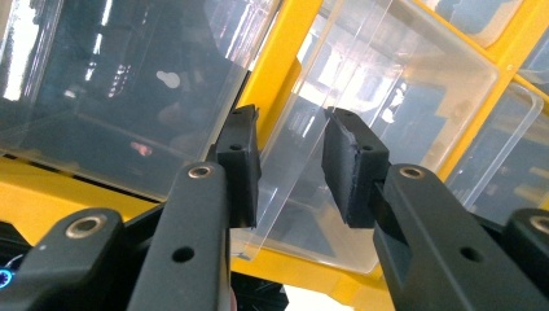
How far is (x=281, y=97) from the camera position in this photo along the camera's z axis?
0.099 metres

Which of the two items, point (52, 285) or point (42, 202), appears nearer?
point (52, 285)

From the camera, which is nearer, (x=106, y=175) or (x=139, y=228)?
(x=139, y=228)

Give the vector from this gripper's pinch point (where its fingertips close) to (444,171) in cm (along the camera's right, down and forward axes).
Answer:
(6.8, 1.2, 1.2)

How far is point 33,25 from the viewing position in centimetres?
9.0

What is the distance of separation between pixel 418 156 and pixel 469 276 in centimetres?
8.7

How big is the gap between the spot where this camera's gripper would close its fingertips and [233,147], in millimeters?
28

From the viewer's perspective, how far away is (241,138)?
8.7 centimetres

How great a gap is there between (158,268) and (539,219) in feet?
0.274

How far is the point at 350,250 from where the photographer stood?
0.131m

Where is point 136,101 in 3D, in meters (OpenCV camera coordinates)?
(-0.056, -0.022, 0.113)

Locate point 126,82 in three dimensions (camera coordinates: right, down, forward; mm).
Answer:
(-59, -29, 110)

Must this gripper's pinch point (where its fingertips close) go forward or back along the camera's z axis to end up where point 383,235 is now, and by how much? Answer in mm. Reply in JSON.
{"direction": "back", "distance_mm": 26}

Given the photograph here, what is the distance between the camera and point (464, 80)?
0.120 meters

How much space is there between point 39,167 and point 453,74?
0.574 feet

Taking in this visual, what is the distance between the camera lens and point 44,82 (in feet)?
0.337

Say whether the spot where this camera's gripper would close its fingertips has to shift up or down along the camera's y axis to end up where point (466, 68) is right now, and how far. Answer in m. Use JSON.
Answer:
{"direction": "up", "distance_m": 0.033}

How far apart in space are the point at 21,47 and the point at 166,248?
0.088m

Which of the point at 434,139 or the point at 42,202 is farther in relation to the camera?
the point at 434,139

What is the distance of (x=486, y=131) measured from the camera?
12.1cm

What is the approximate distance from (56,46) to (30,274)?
87 mm

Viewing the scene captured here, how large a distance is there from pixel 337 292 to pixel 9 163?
5.77 inches

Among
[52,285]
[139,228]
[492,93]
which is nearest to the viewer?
[52,285]

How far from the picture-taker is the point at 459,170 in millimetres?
125

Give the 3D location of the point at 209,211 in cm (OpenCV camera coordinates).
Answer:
(-1.5, 1.3, 6.4)

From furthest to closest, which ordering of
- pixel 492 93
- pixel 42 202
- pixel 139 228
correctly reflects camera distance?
pixel 492 93
pixel 42 202
pixel 139 228

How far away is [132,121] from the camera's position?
11.4cm
